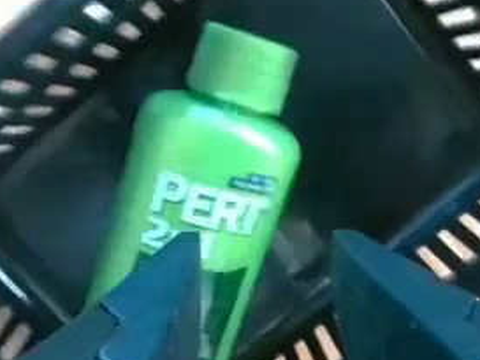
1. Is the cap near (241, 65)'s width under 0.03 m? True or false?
true
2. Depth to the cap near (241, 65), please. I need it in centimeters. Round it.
~12 cm
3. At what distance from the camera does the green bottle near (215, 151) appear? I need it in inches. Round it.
~5 in
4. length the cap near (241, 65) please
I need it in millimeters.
~21 mm
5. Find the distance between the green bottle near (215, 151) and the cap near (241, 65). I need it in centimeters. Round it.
~2 cm
